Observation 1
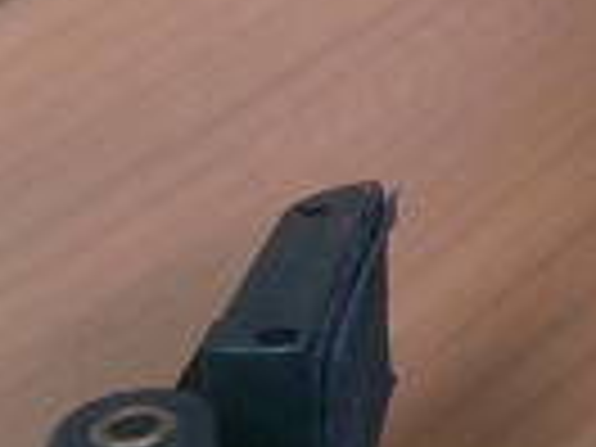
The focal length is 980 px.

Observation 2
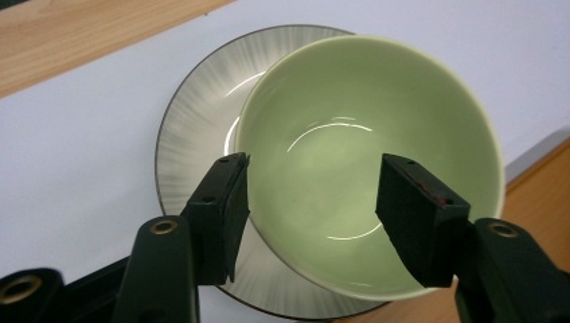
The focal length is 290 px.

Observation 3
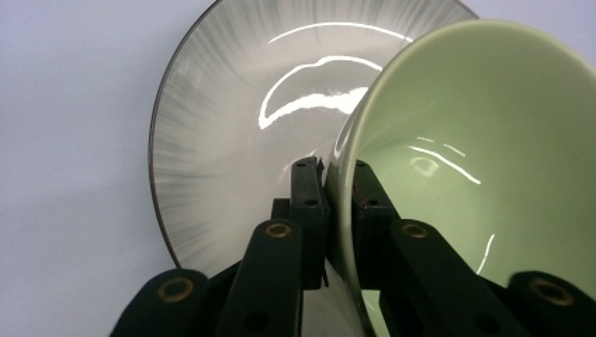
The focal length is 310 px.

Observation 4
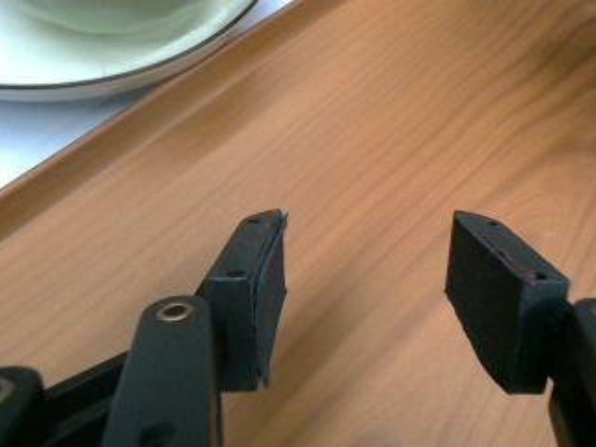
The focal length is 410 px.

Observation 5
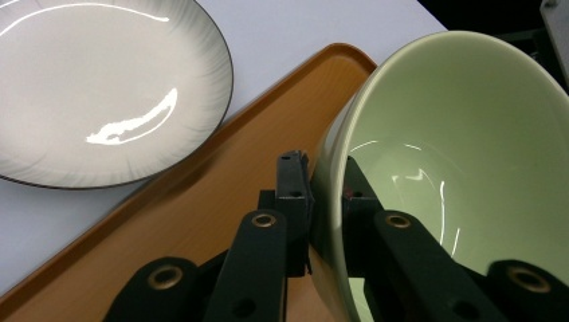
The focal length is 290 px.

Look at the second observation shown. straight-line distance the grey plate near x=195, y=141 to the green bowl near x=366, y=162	4.4 inches
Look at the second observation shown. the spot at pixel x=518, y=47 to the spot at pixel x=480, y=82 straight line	2.2 inches
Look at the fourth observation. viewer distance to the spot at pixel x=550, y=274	2.7 inches
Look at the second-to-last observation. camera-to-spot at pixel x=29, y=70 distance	6.2 inches
